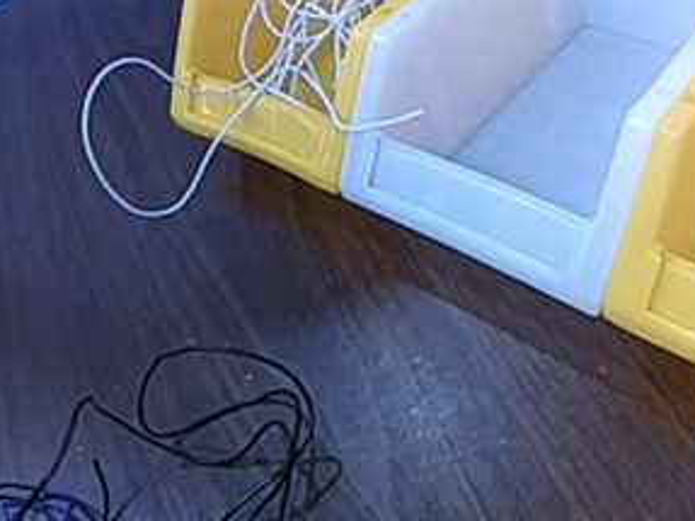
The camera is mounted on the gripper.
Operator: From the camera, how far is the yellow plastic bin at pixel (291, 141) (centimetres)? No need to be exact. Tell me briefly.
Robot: The yellow plastic bin at pixel (291, 141) sits about 35 cm away.
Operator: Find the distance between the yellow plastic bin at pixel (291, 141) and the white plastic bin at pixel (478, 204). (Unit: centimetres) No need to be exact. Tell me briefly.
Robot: It comes to 10 cm.
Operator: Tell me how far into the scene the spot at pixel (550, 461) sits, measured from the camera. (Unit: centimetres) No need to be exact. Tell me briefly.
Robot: Close to 26 cm.
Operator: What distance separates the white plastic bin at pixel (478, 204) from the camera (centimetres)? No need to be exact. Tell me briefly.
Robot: Maybe 29 cm.
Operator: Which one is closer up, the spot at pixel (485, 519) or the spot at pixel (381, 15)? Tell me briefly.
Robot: The spot at pixel (485, 519) is closer.
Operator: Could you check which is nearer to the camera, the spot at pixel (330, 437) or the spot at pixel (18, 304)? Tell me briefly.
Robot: That would be the spot at pixel (330, 437).
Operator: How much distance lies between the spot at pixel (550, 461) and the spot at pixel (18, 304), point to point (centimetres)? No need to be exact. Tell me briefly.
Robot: Approximately 27 cm.
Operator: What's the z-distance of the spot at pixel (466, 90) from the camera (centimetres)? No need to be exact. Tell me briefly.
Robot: 35 cm from the camera.
